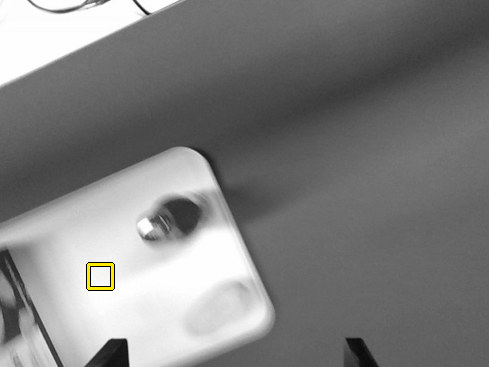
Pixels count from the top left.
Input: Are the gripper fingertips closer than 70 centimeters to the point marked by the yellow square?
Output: yes
